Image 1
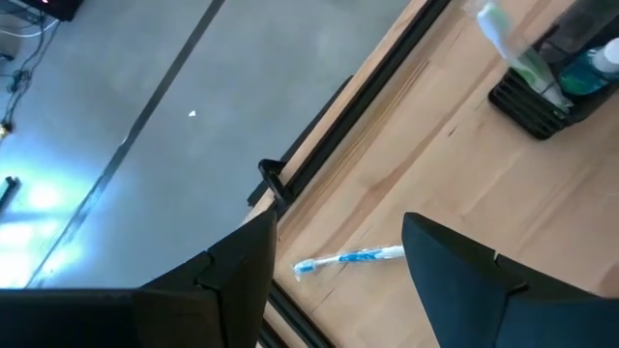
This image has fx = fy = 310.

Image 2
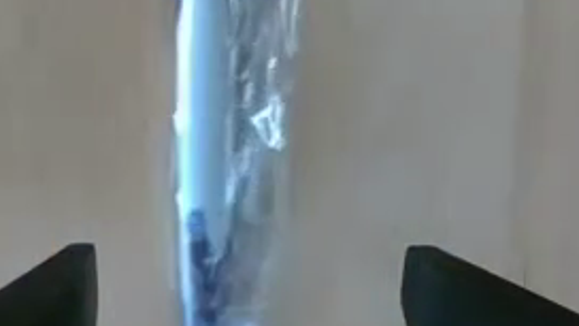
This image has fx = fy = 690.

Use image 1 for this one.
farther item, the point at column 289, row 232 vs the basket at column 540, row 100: point at column 289, row 232
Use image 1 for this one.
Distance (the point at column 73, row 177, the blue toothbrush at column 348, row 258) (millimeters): 2319
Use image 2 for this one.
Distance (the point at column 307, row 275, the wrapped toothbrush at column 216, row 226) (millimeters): 27
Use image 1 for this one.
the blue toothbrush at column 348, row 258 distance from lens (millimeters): 418
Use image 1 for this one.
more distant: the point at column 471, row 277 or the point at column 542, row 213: point at column 542, row 213
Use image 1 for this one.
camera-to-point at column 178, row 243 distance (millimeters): 1670
